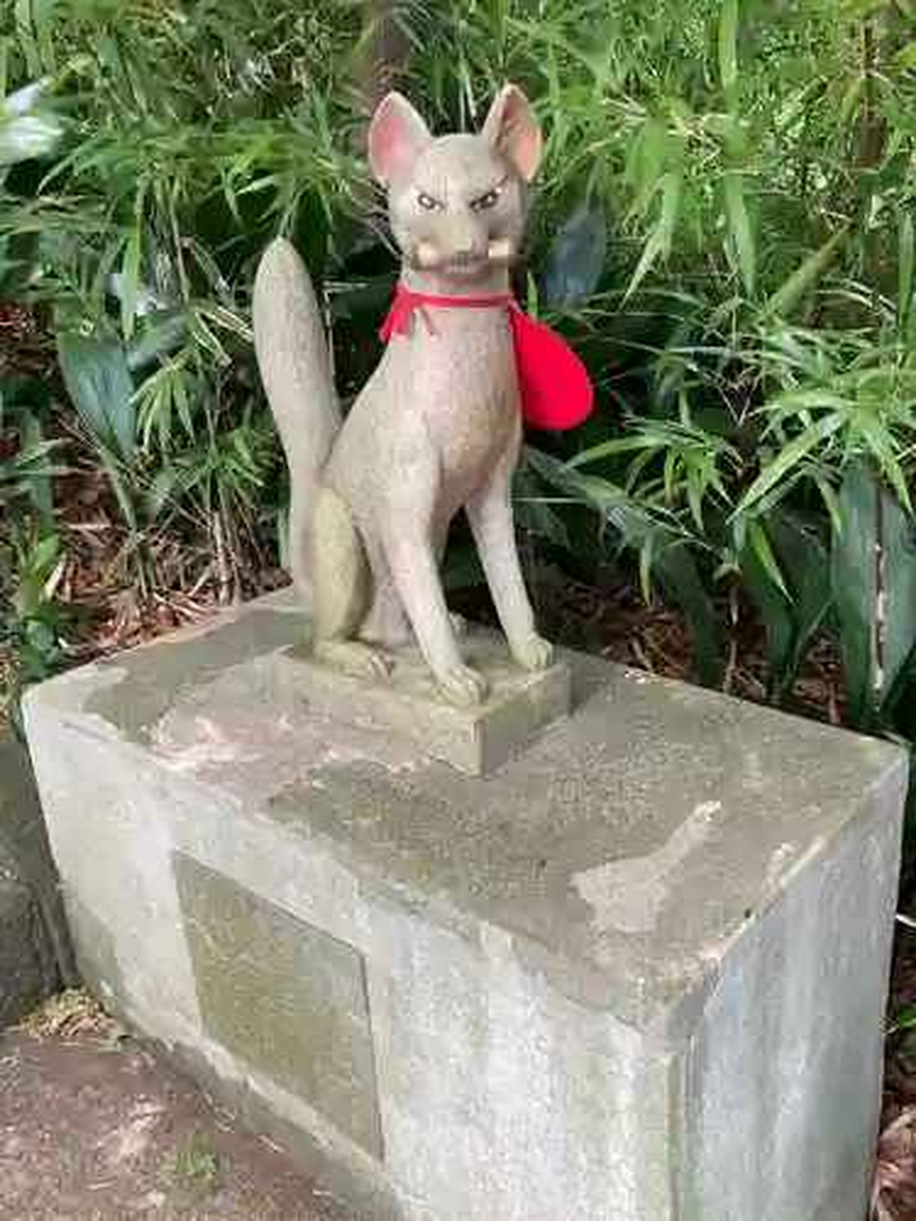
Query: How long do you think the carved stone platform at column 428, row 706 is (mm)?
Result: Around 274 mm, longest side.
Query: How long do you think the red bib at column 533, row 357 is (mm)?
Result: Around 216 mm, longest side.
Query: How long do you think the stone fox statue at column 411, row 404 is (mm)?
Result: Around 535 mm, longest side.
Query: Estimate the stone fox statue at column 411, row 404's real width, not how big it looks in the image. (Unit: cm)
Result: I'd put it at 24.2 cm.
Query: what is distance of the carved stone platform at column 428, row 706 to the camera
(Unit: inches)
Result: It's about 72.9 in away.
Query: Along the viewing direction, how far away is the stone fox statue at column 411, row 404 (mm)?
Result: Depth: 1764 mm.
